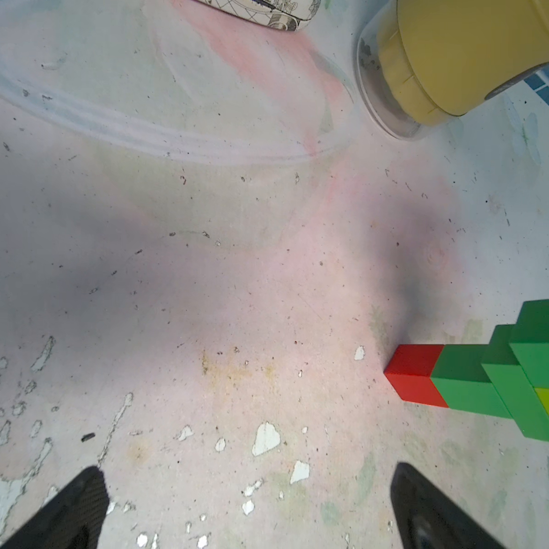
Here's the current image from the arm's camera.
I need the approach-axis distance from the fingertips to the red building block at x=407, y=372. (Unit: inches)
4.8
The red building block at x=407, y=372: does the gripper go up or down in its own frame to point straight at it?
down
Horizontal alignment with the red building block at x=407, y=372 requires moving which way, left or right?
right
